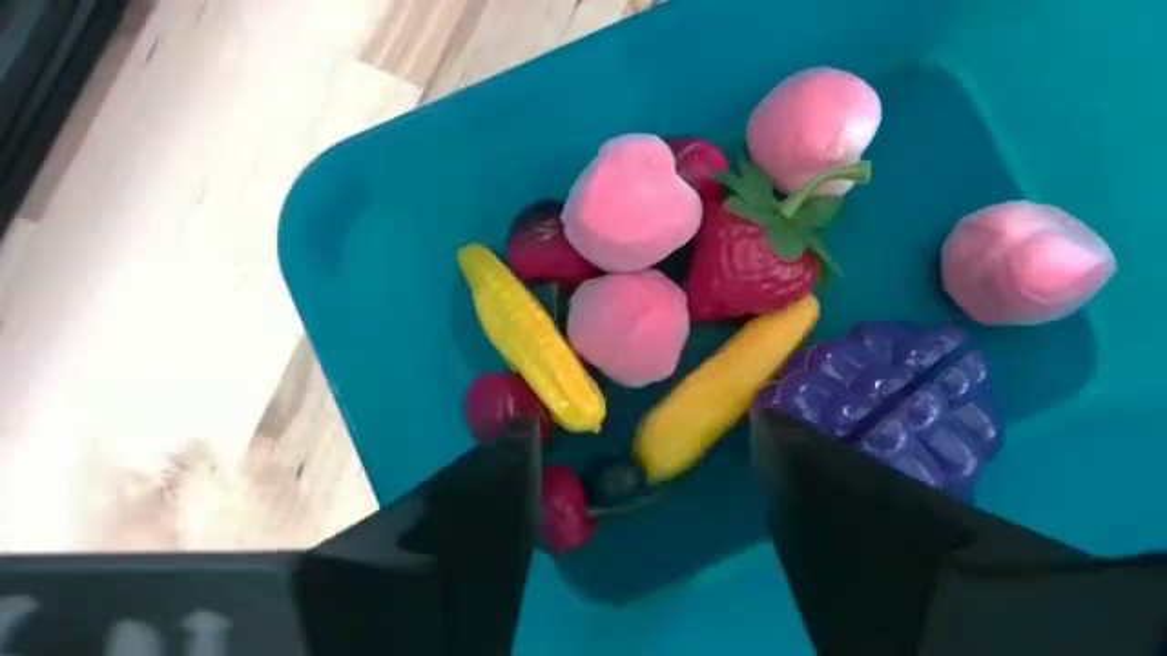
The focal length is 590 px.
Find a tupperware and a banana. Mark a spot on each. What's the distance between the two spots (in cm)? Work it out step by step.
Tupperware: at (367, 219), depth ≈ 11.4 cm
Banana: at (724, 385), depth ≈ 14.6 cm
Gap in the image plane ≈ 8.4 cm
Depth gap = 14.6 - 11.4 = 3.2 cm
Distance = √(gap in the image plane² + depth gap²) = √(8.4² + 3.2²) = 9.0 cm
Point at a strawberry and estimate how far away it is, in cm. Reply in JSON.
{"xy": [752, 266], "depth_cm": 13.4}
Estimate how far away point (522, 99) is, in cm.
10.4
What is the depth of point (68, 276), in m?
0.172
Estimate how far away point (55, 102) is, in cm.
17.2
